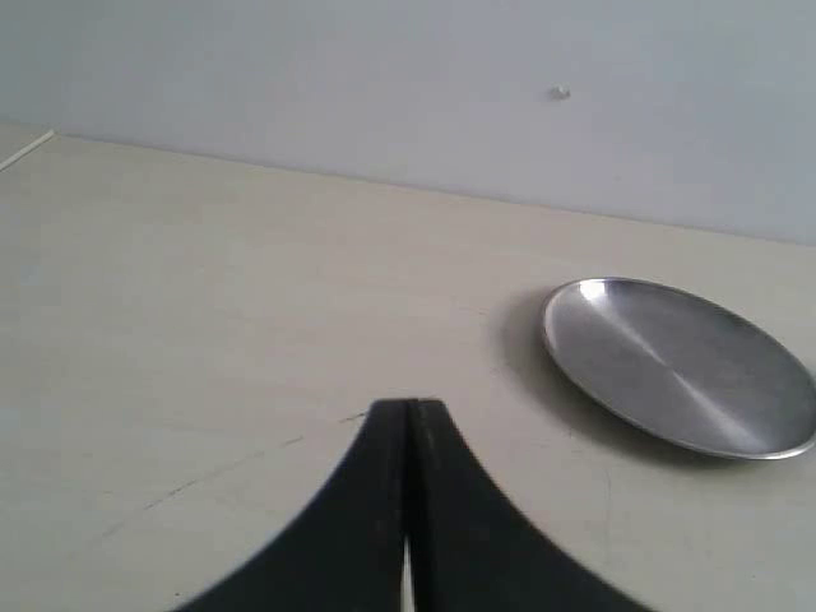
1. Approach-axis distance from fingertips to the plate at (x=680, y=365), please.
13.0 in
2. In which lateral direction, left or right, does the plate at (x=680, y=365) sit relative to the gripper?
Right
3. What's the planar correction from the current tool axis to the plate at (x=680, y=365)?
Right 8.2 in / down 6.3 in
